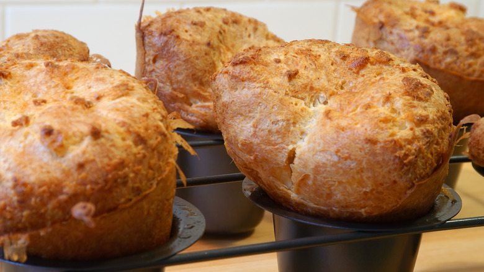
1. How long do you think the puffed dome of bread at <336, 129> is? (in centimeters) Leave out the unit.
10
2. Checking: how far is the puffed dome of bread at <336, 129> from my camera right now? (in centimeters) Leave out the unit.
33
